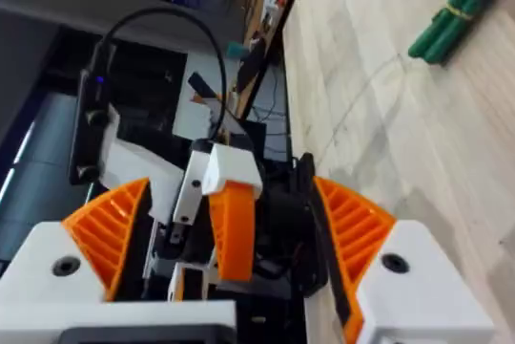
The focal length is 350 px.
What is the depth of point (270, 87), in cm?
241.6
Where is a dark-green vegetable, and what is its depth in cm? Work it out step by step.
Pixel: (446, 28)
Edge pixels: (433, 17), (461, 39)
Apparent size = √((461 - 433)² + (39 - 17)²) = 36 px
Real size ≈ 2.8 cm
Depth = focal length × real size / apparent size = 350 × 2.8 / 36 = 27.2 cm
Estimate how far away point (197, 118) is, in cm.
289.9
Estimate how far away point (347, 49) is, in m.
0.464
